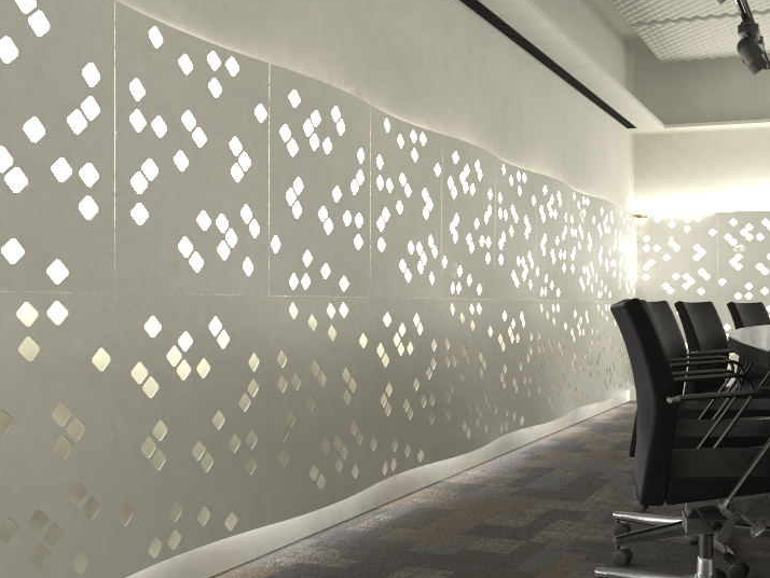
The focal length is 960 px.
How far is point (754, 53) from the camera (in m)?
4.690
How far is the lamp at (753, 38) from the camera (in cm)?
454.4
